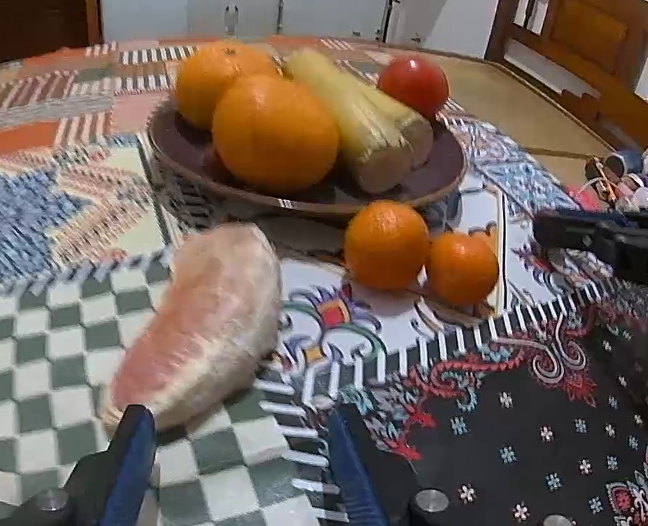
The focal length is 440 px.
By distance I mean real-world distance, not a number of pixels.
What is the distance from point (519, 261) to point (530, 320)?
0.049 m

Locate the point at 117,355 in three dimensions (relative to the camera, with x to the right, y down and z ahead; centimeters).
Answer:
(-7.5, 3.4, 14.7)

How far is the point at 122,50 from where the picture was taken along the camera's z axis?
101.9cm

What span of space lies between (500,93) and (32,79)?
1296 millimetres

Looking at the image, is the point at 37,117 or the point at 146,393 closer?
the point at 146,393

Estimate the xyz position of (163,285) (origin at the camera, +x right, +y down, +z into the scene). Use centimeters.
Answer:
(-6.7, 0.9, 17.8)

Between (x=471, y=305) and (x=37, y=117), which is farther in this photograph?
(x=37, y=117)

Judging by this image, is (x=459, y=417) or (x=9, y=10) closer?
(x=459, y=417)

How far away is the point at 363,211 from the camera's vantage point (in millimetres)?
185

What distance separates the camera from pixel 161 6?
5.574 feet

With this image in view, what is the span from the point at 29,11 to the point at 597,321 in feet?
9.168

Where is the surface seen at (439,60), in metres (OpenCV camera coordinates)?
(0.413, -0.684, 1.366)

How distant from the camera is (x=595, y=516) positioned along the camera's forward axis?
0.123 metres

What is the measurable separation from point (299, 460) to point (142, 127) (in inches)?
27.01

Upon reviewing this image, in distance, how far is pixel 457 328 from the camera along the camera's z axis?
185 millimetres

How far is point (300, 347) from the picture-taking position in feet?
0.540

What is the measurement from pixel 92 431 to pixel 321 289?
109 millimetres

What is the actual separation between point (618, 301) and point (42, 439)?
11.82 inches

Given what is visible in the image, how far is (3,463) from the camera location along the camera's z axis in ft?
0.343

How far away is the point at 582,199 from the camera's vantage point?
2.516 feet

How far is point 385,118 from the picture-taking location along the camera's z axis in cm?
23.4

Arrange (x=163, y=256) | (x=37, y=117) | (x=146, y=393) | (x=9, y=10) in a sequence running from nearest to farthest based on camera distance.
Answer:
(x=146, y=393) < (x=163, y=256) < (x=37, y=117) < (x=9, y=10)

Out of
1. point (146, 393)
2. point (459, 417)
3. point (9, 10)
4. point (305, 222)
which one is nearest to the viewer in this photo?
point (146, 393)
